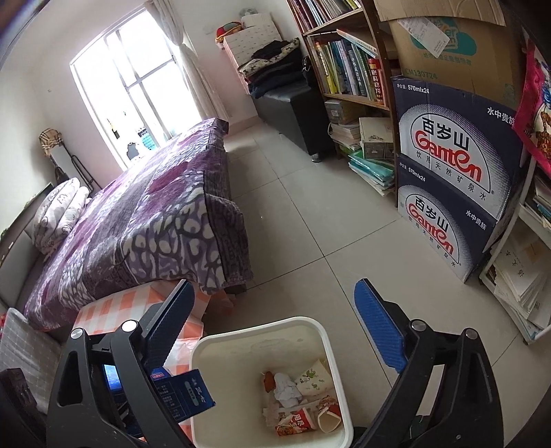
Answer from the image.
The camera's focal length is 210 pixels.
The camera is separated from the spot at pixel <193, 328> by 0.37 metres.
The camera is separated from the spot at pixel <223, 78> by 1.82 metres.
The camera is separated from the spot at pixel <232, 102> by 2.02 metres.
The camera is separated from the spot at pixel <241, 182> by 1.25 metres.
